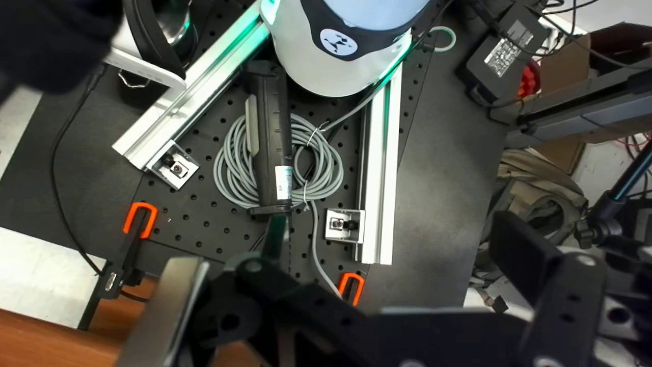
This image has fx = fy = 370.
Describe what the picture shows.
A dark work table seen from above holds a white robot base between two metal rails, with a coiled grey cable and a black handheld device on a perforated plate, while dark gripper parts fill the near edge and bags and boxes sit off to the right.

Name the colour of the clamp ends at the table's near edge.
Orange

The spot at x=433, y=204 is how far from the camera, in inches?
~21.0 inches

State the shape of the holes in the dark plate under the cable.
Round

